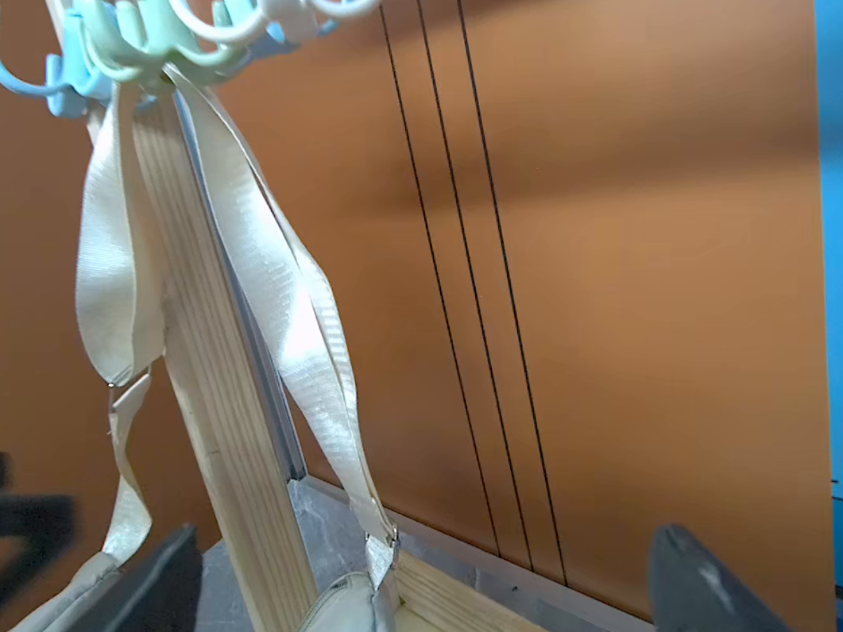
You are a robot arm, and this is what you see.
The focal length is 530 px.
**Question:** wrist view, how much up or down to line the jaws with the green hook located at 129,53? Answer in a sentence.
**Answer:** In the wrist view, the vertical jog that puts the tool tip in line with the green hook located at 129,53 is 0.055 m up.

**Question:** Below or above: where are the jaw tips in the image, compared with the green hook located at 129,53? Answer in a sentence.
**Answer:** In the image, the jaw tips are below the green hook located at 129,53.

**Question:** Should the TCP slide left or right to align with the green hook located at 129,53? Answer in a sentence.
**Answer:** Relative to the gripper, the green hook located at 129,53 is on the left.

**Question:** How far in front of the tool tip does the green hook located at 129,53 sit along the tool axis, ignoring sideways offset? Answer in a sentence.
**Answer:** Along where the gripper points, the separation between its tips and the green hook located at 129,53 is 0.189 m.

